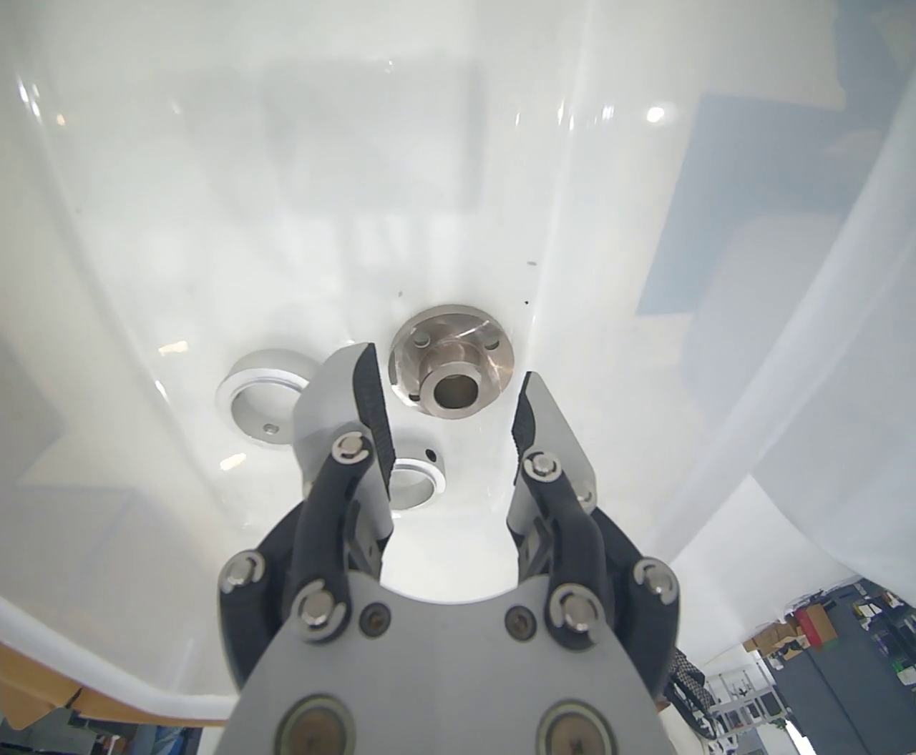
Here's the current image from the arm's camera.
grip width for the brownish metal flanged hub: 2 inches.
